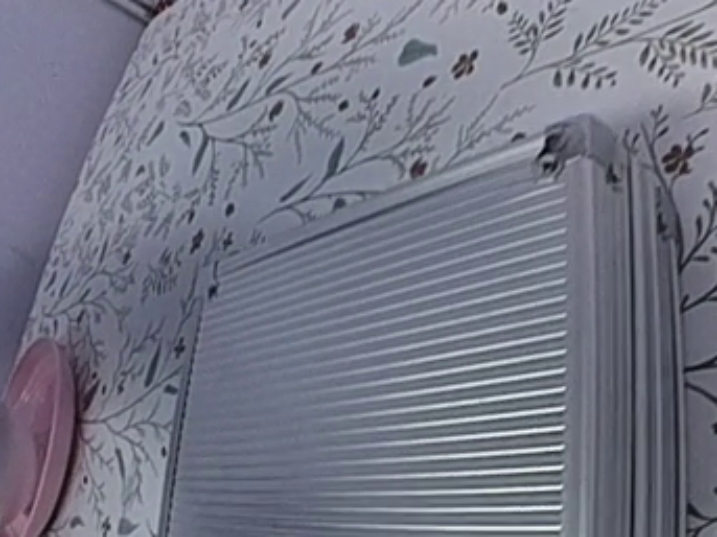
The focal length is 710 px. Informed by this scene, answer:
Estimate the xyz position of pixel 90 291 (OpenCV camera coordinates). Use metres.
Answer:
(-0.251, 0.017, 0.637)

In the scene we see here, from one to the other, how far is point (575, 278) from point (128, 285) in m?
0.456

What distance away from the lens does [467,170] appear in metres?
0.223

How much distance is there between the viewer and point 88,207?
0.736 metres

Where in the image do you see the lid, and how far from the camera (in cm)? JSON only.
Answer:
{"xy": [408, 533], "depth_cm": 18.7}

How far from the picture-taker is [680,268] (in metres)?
0.222

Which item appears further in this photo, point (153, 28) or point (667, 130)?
point (153, 28)

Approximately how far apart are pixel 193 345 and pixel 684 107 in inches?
8.95

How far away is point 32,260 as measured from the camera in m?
0.848

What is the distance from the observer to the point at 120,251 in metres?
0.609

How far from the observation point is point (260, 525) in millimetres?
234

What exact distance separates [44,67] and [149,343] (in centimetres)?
53.5

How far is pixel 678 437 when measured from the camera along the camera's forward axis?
19.3cm

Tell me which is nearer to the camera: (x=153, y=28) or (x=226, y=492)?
(x=226, y=492)

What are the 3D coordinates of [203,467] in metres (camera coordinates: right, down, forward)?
(-0.063, 0.077, 0.272)

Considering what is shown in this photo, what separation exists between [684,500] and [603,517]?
0.052 meters

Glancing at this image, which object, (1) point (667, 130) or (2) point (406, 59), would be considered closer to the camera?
(1) point (667, 130)

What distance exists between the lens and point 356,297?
9.46 inches
